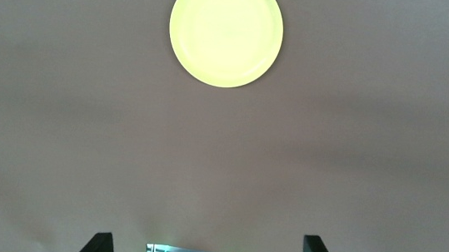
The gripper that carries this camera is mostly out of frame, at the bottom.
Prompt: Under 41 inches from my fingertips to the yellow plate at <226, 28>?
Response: Yes.

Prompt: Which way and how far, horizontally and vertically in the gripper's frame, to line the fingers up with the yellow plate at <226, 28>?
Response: Right by 0.2 inches, up by 7.0 inches.

